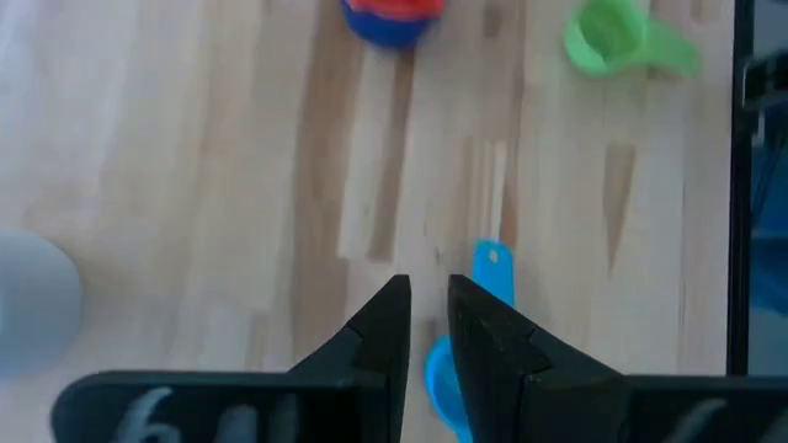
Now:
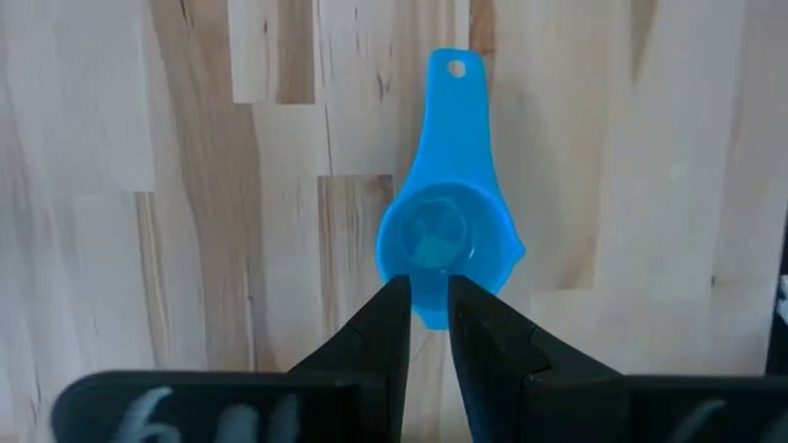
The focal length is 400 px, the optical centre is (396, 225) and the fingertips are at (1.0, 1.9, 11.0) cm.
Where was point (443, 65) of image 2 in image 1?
[486, 254]
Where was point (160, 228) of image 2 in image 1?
[265, 338]
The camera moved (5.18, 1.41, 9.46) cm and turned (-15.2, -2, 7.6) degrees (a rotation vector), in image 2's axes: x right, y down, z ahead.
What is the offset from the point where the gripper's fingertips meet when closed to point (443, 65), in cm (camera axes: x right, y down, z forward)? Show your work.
Match in image 1: (486, 254)
Lens distortion: small
Without the rotation = (486, 254) rotated by (15.2, 2, -7.6) degrees = (499, 133)
Shift in y = 133 - 65 = 68 px
Pixels from centre = 133 - 225 = -92 px
Depth = (focal length × move down - pixels from centre × move ahead) / shift = (400 × 1.41 - (-92) × 9.46) / 68 = (564 - (-870.32)) / 68 = 1434.32 / 68 = 21.1 cm
Right of the camera = (x - centre x) × depth / focal length = (443 - 396) × 21.1 / 400 = 2.5 cm
Down from the camera = (y - centre y) × depth / focal length = (65 - 225) × 21.1 / 400 = -8.4 cm
From the fingertips = (right, down, depth) - fingertips = (2.5, -8.4, 21.1) - (1.0, 1.9, 11.0) = (1.5, -10.3, 10.1) cm
Between the fingers? no
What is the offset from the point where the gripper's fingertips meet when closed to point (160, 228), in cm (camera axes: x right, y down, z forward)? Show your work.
Match in image 1: (265, 338)
Lens distortion: small
Without the rotation = (265, 338) rotated by (15.2, 2, -7.6) degrees = (294, 243)
Shift in x = 294 - 160 = 134 px
Pixels from centre = 294 - 396 = -102 px
Depth = (focal length × move right - pixels from centre × move ahead) / shift = (400 × 5.18 - (-102) × 9.46) / 134 = (2072 - (-964.92)) / 134 = 3036.92 / 134 = 22.7 cm
Right of the camera = (x - centre x) × depth / focal length = (160 - 396) × 22.7 / 400 = -13.4 cm
Down from the camera = (y - centre y) × depth / focal length = (228 - 225) × 22.7 / 400 = 0.2 cm
From the fingertips = (right, down, depth) - fingertips = (-13.4, 0.2, 22.7) - (1.0, 1.9, 11.0) = (-14.4, -1.7, 11.7) cm
Between the fingers? no
